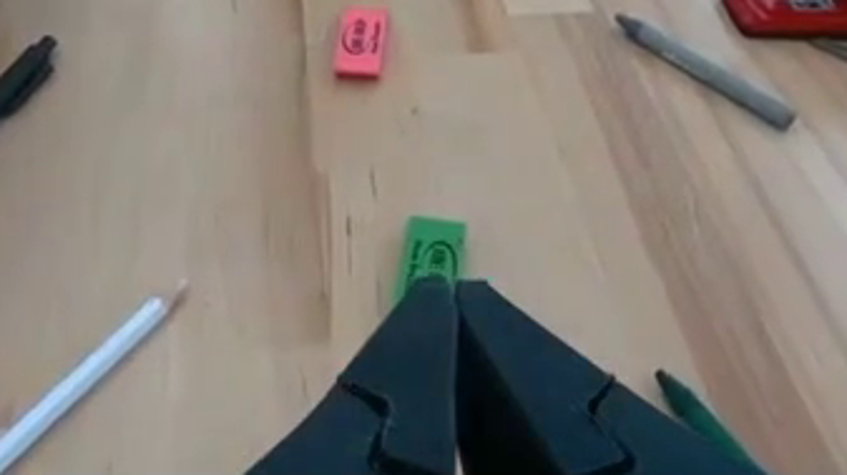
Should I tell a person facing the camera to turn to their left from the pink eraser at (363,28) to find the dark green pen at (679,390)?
yes
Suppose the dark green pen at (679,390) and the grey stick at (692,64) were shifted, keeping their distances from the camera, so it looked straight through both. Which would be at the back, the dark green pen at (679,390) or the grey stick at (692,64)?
the grey stick
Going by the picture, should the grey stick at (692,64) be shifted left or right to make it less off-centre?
left
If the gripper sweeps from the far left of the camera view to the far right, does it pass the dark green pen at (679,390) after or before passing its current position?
after
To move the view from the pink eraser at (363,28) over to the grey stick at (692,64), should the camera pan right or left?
right
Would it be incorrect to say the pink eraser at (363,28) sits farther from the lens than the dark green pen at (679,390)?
no
